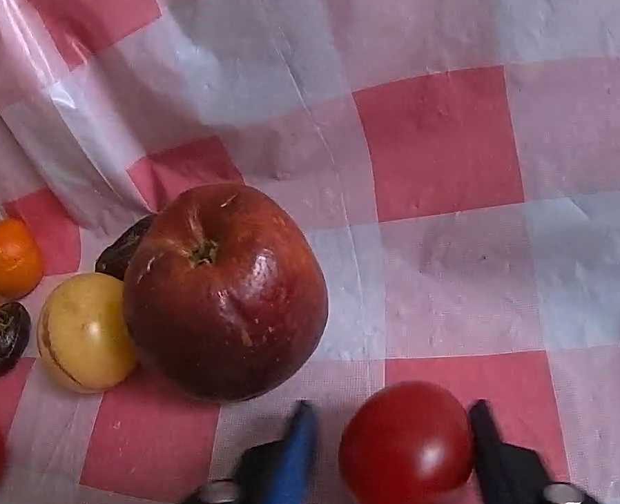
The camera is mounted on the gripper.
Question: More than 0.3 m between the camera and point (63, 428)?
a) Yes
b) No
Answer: b) No

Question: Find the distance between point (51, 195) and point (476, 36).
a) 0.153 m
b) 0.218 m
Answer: b) 0.218 m

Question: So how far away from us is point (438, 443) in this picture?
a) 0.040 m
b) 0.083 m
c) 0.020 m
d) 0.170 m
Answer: b) 0.083 m

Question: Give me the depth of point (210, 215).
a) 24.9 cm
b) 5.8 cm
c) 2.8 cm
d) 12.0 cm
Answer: d) 12.0 cm

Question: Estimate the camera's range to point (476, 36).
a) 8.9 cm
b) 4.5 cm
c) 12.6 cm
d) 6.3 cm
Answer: c) 12.6 cm

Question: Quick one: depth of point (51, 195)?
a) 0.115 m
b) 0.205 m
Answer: b) 0.205 m

